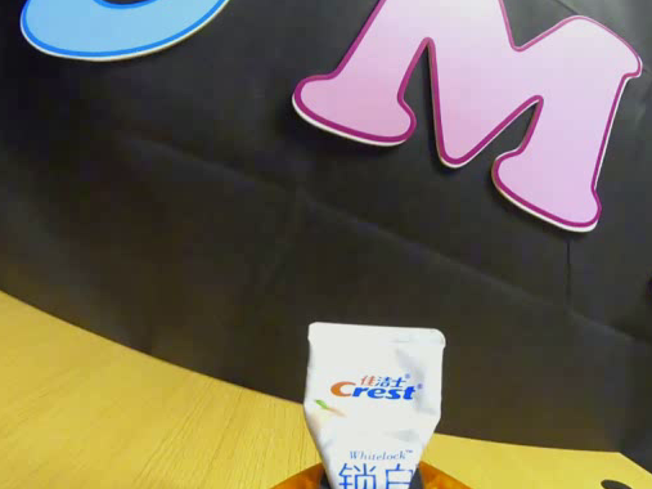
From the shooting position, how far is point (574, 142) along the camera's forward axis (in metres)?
0.375

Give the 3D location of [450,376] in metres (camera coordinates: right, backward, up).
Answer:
(0.142, -0.434, -0.171)

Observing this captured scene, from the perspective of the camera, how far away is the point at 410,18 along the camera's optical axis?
0.352 m

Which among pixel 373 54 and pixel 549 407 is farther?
pixel 549 407

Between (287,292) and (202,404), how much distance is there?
0.513ft

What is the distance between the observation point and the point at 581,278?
0.406m

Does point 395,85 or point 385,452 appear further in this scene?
point 395,85

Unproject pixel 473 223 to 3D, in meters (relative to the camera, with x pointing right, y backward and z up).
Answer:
(0.146, -0.391, 0.026)

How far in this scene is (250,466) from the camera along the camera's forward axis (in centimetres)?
29.1

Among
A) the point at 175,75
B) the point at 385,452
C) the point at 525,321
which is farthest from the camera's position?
the point at 525,321

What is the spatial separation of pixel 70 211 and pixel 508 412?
1.935 ft

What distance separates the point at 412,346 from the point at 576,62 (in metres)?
0.444

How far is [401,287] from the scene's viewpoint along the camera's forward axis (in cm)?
40.7

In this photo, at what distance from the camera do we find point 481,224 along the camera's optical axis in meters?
0.392

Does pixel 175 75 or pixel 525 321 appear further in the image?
pixel 525 321

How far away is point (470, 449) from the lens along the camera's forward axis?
421 mm

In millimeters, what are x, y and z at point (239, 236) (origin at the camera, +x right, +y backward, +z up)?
(-84, -394, 10)

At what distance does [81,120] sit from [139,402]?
32.0 cm

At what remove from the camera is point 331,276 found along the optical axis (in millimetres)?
405

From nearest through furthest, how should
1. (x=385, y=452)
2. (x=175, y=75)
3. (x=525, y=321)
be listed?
(x=385, y=452), (x=175, y=75), (x=525, y=321)

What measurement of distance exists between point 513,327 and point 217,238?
0.335 metres

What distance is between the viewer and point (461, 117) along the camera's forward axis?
0.369 m

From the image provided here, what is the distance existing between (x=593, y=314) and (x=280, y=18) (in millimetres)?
510
